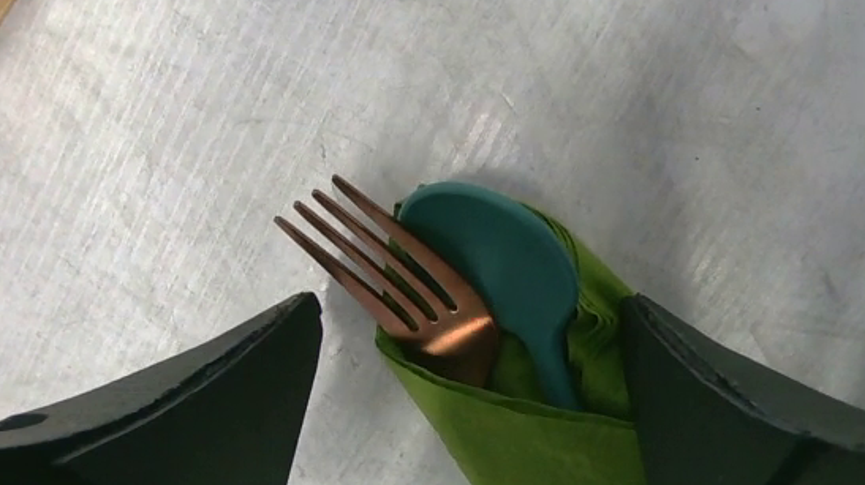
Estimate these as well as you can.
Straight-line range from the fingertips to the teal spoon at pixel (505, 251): 2.0 cm.
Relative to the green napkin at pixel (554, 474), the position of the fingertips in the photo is higher.
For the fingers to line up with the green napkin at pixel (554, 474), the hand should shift 1.9 cm to the right.
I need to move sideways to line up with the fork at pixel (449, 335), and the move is 0.5 cm to the left.
